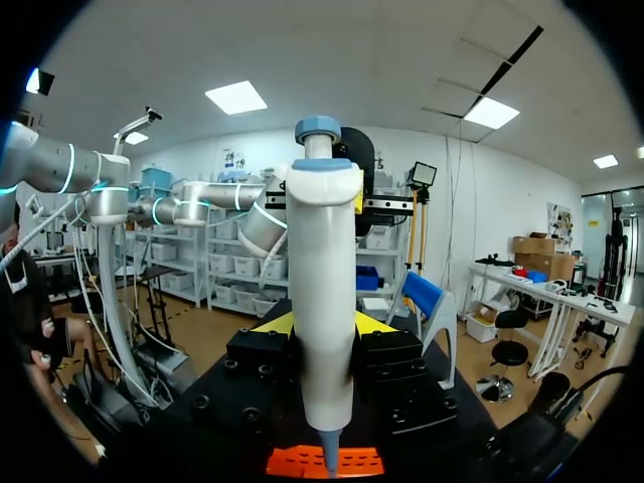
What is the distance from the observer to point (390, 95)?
188.1 cm

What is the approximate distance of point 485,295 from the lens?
8.029 ft

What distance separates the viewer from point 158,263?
8.300 ft

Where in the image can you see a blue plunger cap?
(318, 127)

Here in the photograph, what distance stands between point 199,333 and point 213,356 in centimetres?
48.4

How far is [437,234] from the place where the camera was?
2596mm

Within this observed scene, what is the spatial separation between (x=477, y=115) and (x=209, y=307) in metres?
4.238

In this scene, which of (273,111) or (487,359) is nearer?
(487,359)

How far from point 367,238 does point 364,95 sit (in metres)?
1.596

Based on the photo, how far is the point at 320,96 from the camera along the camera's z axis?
2.027 meters

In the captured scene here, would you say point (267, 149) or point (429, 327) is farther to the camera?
point (267, 149)

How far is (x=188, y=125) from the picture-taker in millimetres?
2424

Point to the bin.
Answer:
(293,466)

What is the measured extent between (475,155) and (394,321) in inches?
120.93

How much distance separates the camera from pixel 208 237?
241.8 cm

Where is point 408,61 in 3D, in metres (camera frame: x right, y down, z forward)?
(0.715, -1.520, 1.290)

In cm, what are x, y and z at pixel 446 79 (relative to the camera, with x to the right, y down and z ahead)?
(115.9, -150.3, 139.2)

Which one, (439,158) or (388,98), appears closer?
(388,98)

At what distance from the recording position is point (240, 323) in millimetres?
2191
